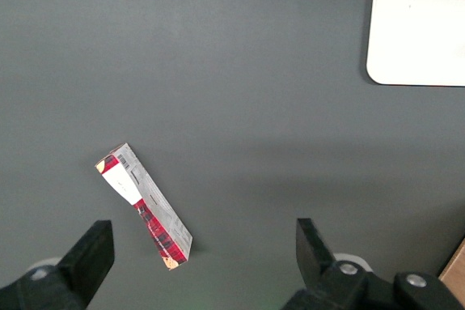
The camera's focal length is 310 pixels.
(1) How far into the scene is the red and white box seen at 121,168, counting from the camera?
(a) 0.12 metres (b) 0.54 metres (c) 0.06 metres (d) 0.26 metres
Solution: b
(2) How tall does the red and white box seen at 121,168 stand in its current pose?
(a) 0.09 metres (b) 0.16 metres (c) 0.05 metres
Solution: a
